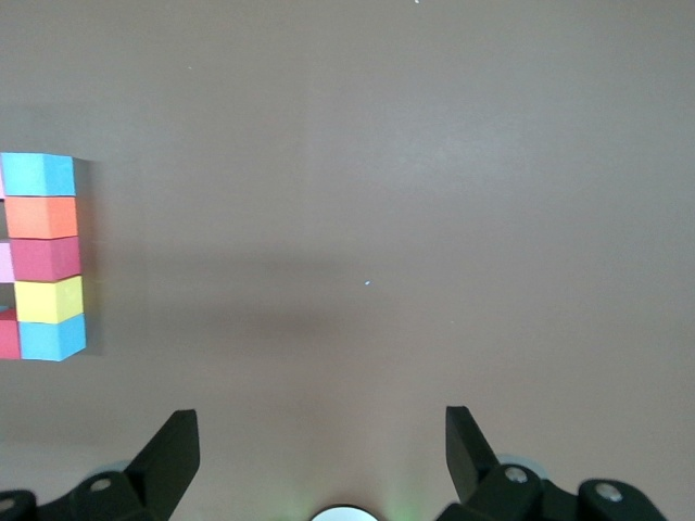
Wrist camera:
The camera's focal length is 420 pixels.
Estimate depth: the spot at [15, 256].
Roughly 608 mm.
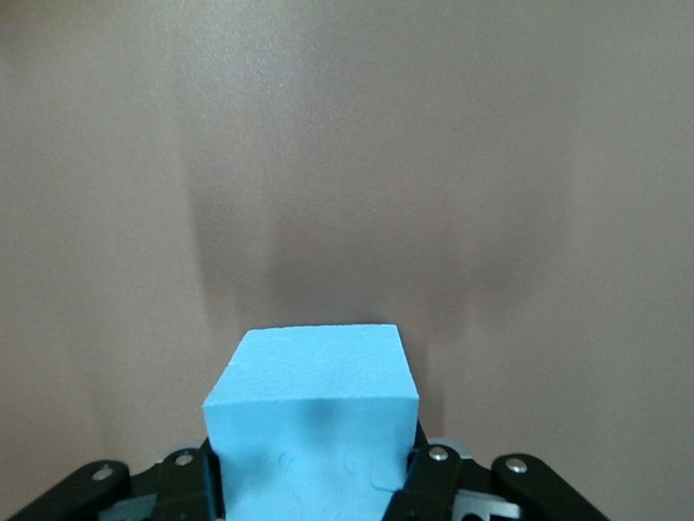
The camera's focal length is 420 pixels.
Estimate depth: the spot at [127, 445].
Roughly 181 mm.
